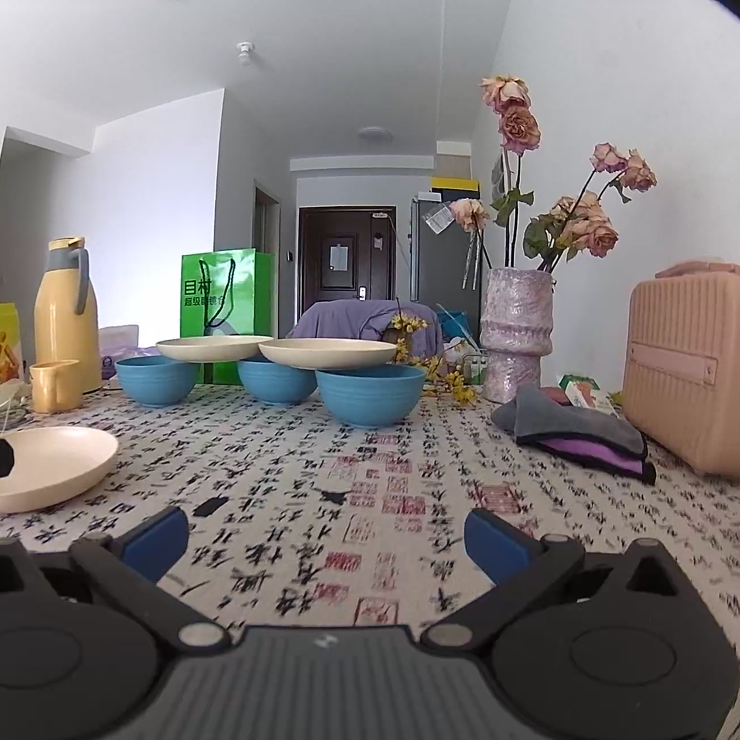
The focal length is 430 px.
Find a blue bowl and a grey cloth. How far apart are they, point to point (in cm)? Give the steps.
Blue bowl: at (369, 397), depth ≈ 49.7 cm
Grey cloth: at (530, 417), depth ≈ 46.2 cm
Offset in the image plane ≈ 19.3 cm
Depth offset = 49.7 - 46.2 = 3.5 cm
Straight-line distance = √(offset in the image plane² + depth offset²) = √(19.3² + 3.5²) = 19.6 cm
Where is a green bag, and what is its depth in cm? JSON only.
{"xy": [227, 296], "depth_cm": 78.4}
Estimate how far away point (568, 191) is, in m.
1.122
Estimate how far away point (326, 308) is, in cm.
144.6
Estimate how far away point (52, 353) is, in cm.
67.5
